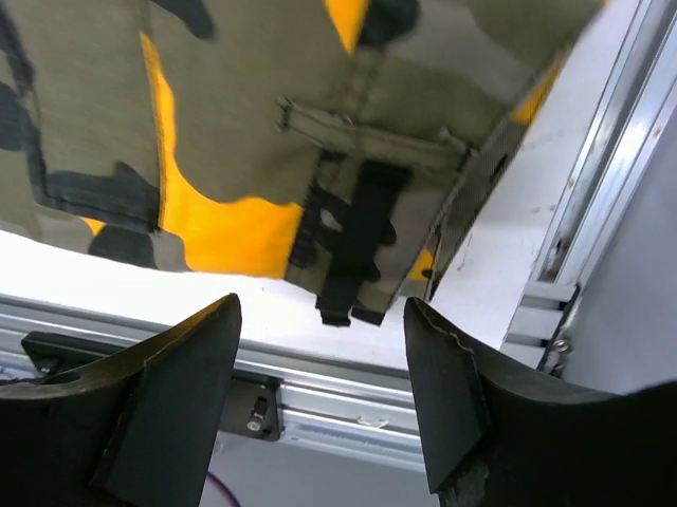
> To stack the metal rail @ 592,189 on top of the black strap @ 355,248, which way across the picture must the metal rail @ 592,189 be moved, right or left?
Left
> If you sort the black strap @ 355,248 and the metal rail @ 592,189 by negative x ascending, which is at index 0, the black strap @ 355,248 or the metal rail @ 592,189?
The metal rail
